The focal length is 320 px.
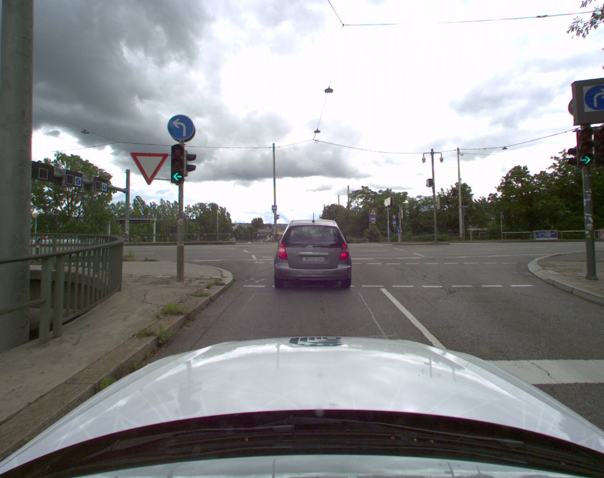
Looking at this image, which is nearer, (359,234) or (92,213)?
(359,234)

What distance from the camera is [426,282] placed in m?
8.04

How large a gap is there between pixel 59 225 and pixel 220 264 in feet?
231

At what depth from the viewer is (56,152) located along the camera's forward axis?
7132cm

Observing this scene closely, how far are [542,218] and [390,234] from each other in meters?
17.3

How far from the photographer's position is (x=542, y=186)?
107 ft

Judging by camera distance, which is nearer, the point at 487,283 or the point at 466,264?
the point at 487,283

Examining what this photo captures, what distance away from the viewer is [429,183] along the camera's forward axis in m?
20.8

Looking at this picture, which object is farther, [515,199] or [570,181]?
[515,199]

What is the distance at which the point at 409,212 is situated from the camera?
46.0 metres

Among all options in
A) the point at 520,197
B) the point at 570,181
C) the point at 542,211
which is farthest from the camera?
the point at 520,197

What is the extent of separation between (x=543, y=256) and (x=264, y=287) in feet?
39.4

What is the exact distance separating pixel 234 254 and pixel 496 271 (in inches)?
407

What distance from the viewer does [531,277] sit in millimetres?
8444

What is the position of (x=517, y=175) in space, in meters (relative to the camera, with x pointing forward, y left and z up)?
(38.25, -26.75, 7.74)

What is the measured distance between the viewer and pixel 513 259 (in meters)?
12.1

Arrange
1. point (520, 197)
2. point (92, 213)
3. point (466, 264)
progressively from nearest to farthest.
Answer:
1. point (466, 264)
2. point (520, 197)
3. point (92, 213)

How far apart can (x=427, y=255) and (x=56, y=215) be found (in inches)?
3037

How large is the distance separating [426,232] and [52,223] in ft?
236

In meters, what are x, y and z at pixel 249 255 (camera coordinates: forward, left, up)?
(14.51, 2.35, -0.68)

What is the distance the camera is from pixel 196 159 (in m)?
7.73

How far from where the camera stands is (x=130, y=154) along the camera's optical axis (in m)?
7.23

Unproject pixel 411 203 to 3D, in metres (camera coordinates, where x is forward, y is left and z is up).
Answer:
(48.71, -17.11, 5.48)
